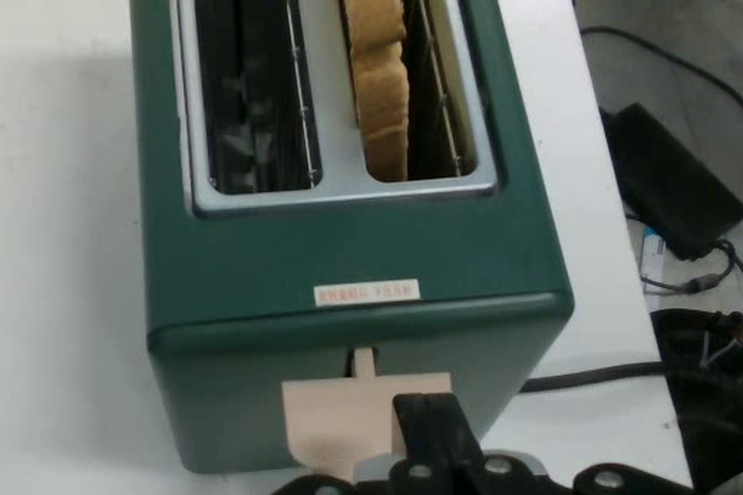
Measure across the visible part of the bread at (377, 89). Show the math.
Actual size ≈ 1.6 cm
Edge pixels: (354, 92), (408, 86)
Apparent size = √((408 − 354)² + (92 − 86)²) = 54 px
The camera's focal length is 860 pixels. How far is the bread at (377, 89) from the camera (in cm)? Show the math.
Distance from the camera = focal length × actual size / apparent size = 860 × 1.6 / 54 = 25.5 cm
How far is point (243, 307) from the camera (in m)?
0.247
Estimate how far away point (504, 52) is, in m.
0.287
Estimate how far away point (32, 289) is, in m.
0.424
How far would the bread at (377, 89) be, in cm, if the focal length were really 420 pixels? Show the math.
Distance from the camera = focal length × actual size / apparent size = 420 × 1.6 / 54 = 12.4 cm
